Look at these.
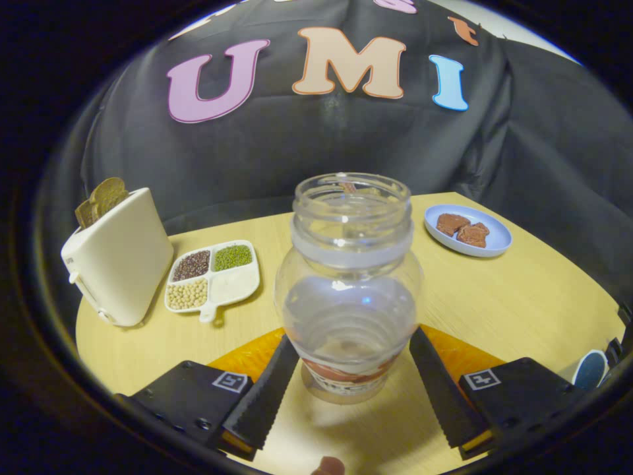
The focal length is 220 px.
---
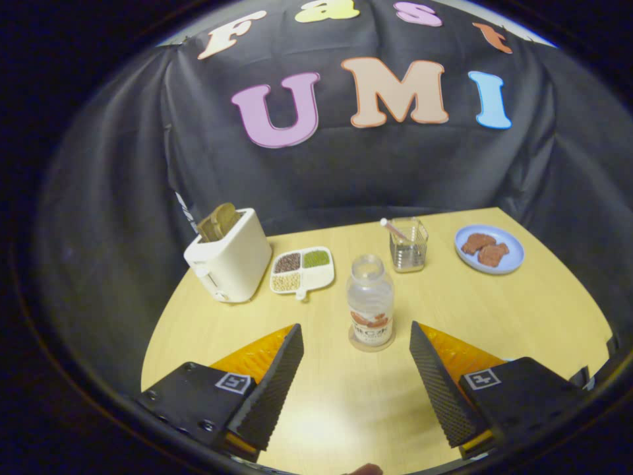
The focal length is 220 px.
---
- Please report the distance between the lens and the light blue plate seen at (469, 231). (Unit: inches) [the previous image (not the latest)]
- 13.9 inches
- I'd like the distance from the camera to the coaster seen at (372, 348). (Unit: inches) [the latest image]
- 12.0 inches
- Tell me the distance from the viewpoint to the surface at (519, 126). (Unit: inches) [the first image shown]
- 19.2 inches
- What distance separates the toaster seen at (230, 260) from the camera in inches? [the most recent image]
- 16.4 inches
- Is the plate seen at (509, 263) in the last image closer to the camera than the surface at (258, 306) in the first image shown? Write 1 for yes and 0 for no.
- 0
